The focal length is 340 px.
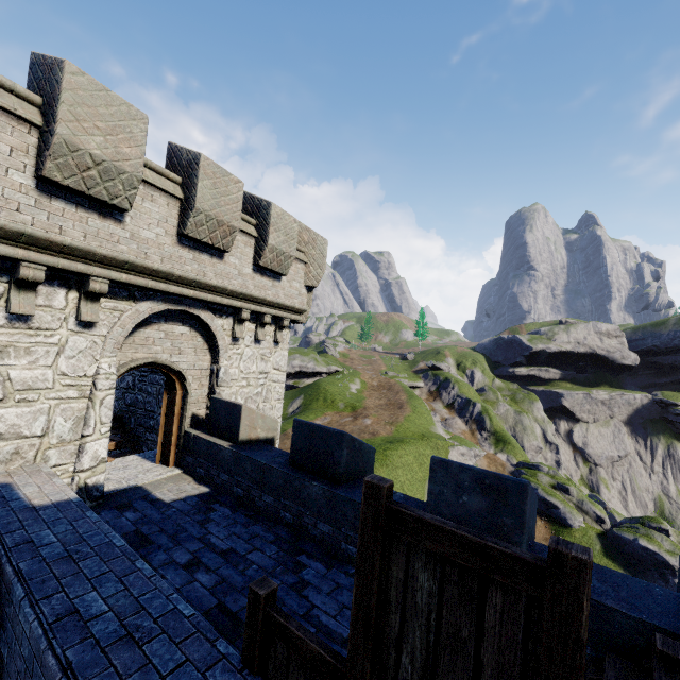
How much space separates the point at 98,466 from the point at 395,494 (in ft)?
19.2

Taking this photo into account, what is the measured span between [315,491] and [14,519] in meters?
4.16

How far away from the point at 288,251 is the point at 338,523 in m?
7.64

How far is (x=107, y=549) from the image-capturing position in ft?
12.7

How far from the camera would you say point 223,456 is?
25.9ft

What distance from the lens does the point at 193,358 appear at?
9.22 metres

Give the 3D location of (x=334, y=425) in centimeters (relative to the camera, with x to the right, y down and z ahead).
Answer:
(-70, 1027, 4081)

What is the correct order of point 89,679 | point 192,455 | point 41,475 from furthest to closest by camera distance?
point 192,455 > point 41,475 > point 89,679

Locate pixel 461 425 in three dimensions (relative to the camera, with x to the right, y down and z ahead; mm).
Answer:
(17276, 12146, 48281)

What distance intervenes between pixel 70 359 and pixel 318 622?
241 inches

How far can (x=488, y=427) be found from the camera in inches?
1827

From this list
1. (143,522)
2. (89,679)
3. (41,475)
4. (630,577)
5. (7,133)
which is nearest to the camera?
(89,679)

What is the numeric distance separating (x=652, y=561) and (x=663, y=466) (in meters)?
41.4

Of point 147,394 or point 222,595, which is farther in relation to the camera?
point 147,394

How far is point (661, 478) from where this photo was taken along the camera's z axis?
57.1 meters

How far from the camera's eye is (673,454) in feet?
191

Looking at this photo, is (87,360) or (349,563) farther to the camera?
(87,360)

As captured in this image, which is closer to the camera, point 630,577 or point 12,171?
point 630,577

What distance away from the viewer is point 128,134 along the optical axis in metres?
6.04

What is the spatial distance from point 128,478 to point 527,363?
2853 inches

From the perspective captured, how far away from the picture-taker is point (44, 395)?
6.05 m

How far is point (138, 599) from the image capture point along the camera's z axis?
3188 mm

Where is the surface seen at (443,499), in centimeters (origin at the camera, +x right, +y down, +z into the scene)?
(156, 241, 512)
